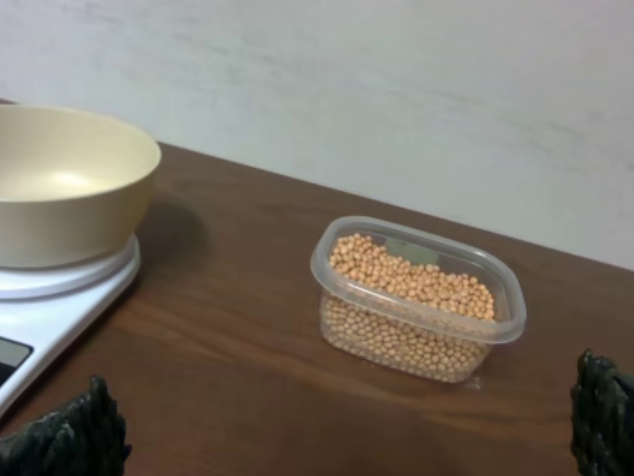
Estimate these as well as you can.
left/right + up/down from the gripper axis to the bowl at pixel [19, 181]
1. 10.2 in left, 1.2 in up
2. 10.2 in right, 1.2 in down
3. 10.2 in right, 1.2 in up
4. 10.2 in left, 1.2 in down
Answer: 4.
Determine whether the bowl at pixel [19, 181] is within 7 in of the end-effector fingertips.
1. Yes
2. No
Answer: 2.
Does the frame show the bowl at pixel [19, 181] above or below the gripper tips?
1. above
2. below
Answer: 1.
